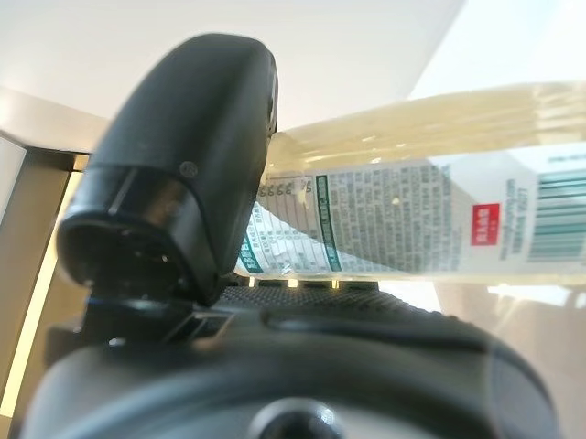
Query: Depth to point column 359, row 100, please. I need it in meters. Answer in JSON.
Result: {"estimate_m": 0.328}
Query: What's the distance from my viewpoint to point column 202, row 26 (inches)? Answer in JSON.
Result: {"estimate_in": 10.4}
